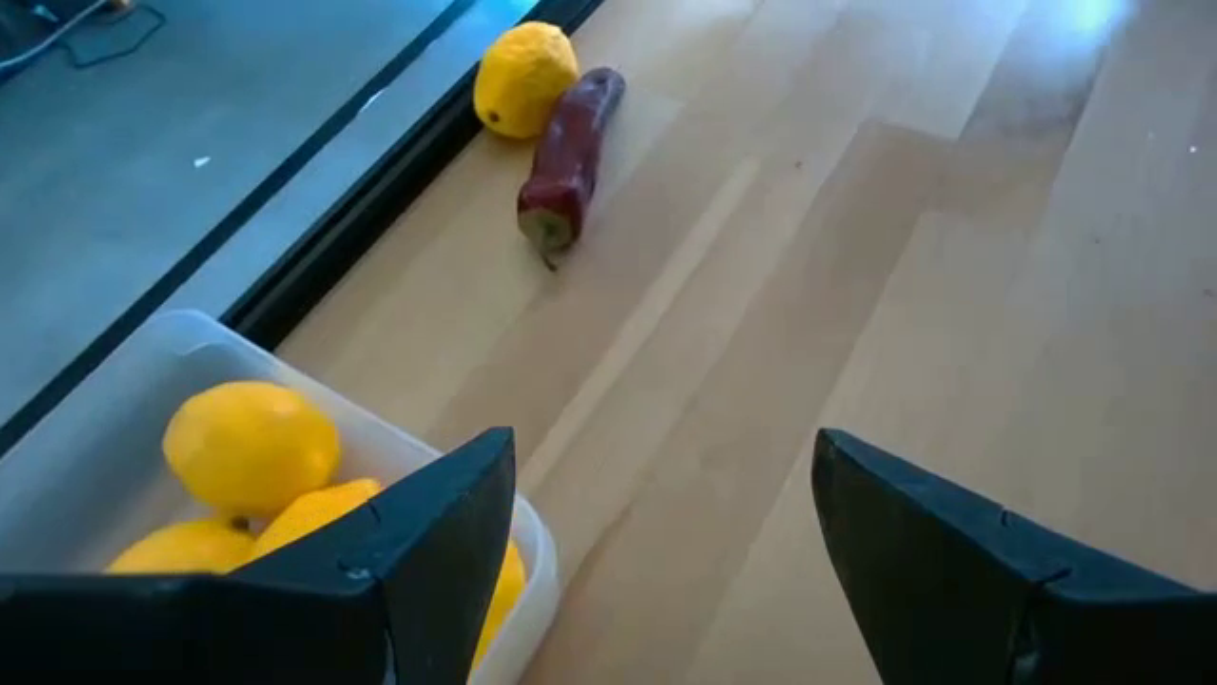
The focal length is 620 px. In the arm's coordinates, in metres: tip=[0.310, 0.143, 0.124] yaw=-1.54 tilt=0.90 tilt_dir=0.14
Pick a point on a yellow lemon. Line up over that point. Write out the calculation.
Yellow lemon: pixel (204, 545)
Spot straight below the gripper: (695, 593)
Gap right in the image ~ -0.168 m
Gap up in the image ~ 0.010 m
Image right, in the arm's axes = (cos(yaw), sin(yaw)) = (cos(-1.54), sin(-1.54)) = (0.031, -1.000)
Image up, in the arm's axes = (-sin(yaw), cos(yaw)) = (1.000, 0.031)
Move = gap right * image right + gap up * image up = -0.168 * (0.031, -1.000) + 0.010 * (1.000, 0.031) = (0.005, 0.168) m
New position = tip + move = (0.310, 0.143) + (0.005, 0.168) = (0.315, 0.311) m
Length of the move = sqrt(0.005**2 + 0.168**2) = 0.168 m
Lined up before moving (within 0.02 m)? 0.168 >= 0.02, so no
